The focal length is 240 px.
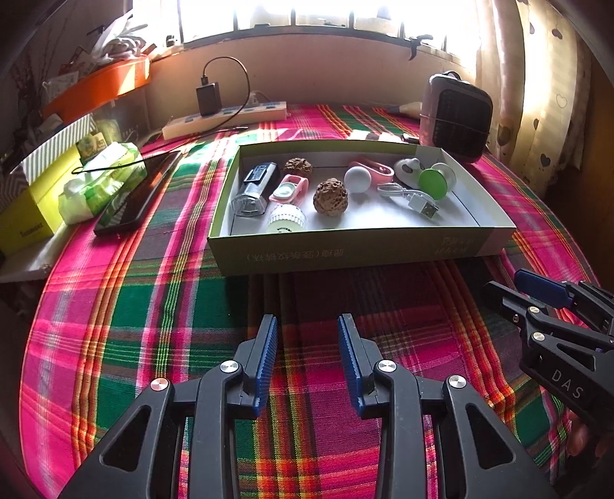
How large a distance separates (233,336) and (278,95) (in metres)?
0.57

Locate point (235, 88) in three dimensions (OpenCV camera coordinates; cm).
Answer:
(-17.5, -41.9, 44.5)

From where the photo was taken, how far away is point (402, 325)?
133mm

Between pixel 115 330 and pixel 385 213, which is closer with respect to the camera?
pixel 115 330

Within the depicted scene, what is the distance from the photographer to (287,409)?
103 millimetres

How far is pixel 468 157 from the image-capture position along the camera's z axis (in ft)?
0.91

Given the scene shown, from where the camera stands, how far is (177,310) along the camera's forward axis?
13.8 cm

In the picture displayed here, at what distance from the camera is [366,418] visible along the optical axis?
0.06 metres

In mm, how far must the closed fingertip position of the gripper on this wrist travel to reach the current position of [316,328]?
8

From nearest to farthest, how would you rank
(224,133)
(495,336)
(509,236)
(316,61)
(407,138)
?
(495,336), (509,236), (407,138), (224,133), (316,61)

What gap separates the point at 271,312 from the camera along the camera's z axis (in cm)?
14.0

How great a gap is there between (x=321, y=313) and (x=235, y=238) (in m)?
0.07

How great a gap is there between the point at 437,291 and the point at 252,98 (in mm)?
455

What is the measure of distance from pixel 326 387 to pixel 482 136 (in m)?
0.38

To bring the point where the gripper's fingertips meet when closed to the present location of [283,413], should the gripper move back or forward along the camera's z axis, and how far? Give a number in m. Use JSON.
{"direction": "back", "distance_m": 0.029}

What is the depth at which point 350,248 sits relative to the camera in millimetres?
140

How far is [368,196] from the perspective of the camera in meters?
0.21

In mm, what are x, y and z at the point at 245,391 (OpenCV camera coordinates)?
(-21, 45, 71)

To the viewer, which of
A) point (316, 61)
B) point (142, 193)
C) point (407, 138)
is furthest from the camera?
point (316, 61)

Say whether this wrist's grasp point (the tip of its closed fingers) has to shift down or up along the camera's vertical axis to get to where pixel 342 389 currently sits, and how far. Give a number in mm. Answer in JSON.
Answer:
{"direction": "down", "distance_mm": 32}

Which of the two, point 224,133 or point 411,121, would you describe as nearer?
point 224,133

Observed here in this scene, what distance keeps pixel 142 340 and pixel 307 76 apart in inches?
23.77

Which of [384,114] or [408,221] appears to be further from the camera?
[384,114]

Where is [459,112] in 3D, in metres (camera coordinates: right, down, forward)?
(0.214, -0.209, 0.233)

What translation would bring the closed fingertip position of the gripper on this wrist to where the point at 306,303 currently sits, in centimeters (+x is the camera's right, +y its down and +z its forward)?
(0.0, -0.9, 1.4)

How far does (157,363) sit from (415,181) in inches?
10.72

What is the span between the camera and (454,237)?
145mm
